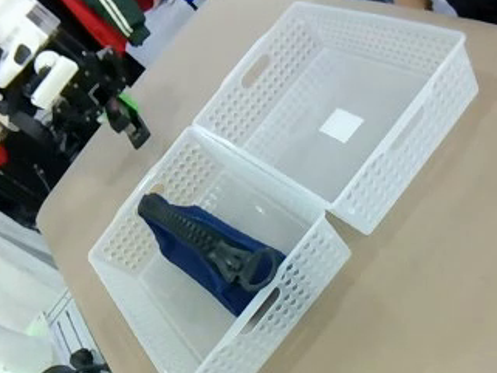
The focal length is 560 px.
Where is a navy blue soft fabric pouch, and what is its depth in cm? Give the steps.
Location: (197, 240)
Endpoints: (188, 274), (218, 218)
Size in the image = √((218 − 188)² + (274 − 218)²) = 64 px
Actual size ≈ 7.4 cm
Depth = focal length × actual size / size in the image = 560 × 7.4 / 64 = 64.8 cm
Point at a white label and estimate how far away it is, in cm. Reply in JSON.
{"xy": [342, 123], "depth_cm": 63.4}
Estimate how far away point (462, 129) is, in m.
0.53
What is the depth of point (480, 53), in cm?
55.7
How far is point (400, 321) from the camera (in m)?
0.47
